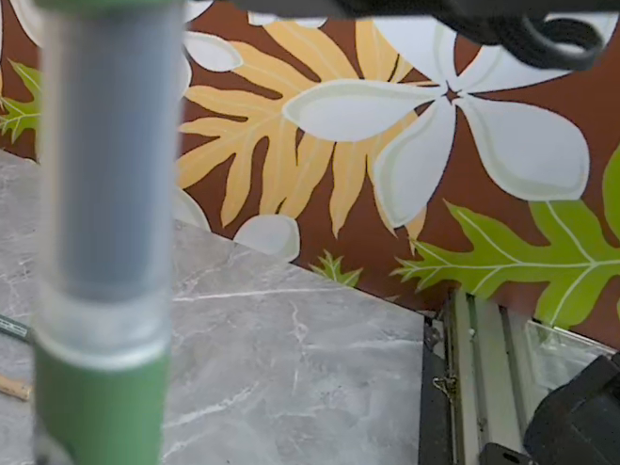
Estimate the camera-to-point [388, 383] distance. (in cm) 59.4 cm
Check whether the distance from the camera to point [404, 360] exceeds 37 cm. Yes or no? yes
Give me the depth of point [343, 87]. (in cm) 66.6 cm
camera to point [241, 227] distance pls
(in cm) 74.9 cm
